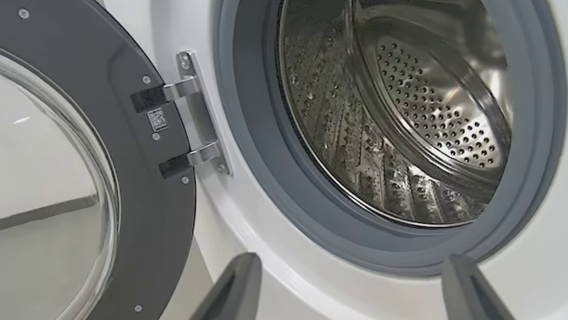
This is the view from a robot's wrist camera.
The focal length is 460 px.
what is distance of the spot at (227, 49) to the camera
42.9 centimetres
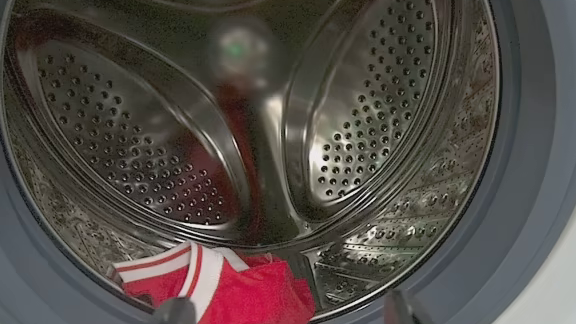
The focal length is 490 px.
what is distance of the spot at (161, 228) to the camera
53.4 centimetres
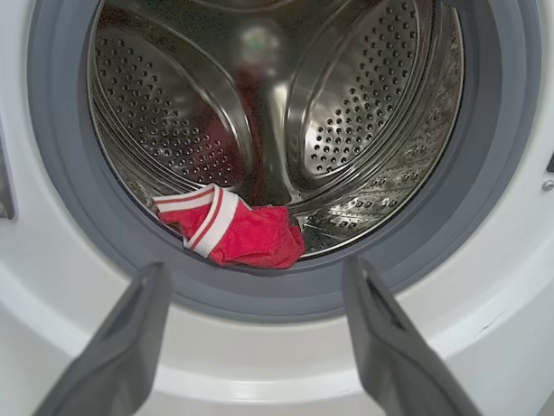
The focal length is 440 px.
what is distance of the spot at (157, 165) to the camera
57.8 centimetres
